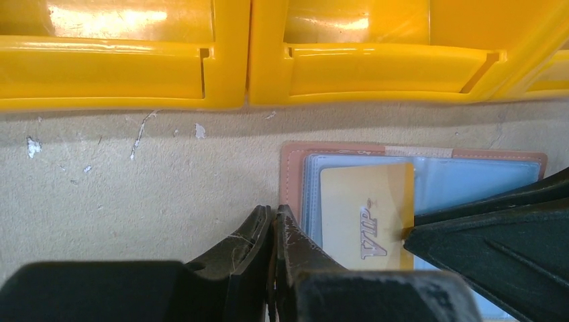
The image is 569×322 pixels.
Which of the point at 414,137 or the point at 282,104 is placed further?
the point at 414,137

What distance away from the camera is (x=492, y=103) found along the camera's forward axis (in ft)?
0.598

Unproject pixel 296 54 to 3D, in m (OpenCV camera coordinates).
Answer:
(0.003, -0.039, 0.102)

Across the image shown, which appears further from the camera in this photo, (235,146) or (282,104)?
(235,146)

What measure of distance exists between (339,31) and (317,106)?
0.135 ft

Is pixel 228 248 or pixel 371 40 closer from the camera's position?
pixel 228 248

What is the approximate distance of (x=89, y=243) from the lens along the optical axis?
0.134m

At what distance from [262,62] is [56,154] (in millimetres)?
104

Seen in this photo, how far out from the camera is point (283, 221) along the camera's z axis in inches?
4.50

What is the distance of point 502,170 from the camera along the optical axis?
18.3cm

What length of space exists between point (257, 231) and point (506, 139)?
0.181 metres

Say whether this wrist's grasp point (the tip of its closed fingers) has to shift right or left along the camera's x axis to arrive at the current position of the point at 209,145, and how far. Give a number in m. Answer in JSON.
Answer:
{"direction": "left", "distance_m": 0.032}

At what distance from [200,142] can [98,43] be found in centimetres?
6.1

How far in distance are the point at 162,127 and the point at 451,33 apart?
0.508 ft

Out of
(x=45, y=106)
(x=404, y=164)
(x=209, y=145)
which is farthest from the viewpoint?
(x=404, y=164)

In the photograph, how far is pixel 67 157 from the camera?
12.9 cm

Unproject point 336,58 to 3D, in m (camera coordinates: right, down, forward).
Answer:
(0.018, -0.040, 0.109)

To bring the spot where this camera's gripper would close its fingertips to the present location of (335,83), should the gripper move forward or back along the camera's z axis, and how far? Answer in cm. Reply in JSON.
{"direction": "back", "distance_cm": 3.1}

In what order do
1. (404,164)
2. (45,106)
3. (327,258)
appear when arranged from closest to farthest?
(327,258) < (45,106) < (404,164)

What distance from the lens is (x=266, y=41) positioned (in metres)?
0.093

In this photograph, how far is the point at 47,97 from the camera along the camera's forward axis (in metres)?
0.098

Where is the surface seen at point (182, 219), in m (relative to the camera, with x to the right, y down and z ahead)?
(-0.053, 0.028, 0.143)

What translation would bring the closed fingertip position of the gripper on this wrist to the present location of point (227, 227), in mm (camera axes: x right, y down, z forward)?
(-24, 8, 1)

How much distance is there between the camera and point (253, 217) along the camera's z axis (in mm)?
120

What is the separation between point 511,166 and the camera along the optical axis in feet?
0.607

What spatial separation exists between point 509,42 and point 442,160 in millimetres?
72

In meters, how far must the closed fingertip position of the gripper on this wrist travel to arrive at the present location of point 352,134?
0.061
